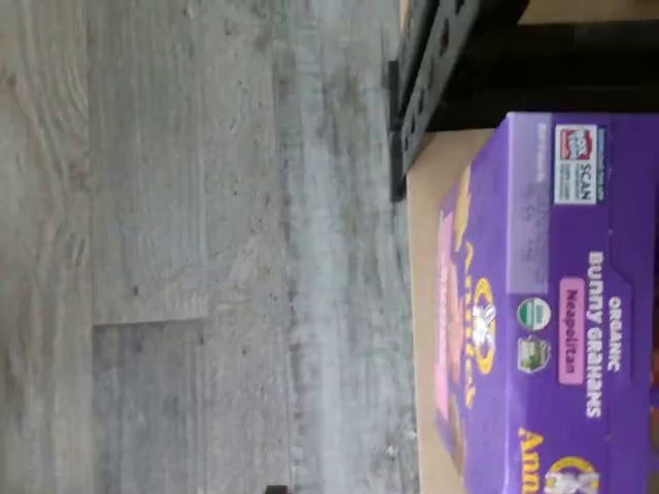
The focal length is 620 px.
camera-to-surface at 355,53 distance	0.483 m
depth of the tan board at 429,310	0.389 m
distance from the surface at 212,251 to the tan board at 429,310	0.175 m
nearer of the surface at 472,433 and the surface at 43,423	the surface at 472,433
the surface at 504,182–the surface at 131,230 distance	0.340 m
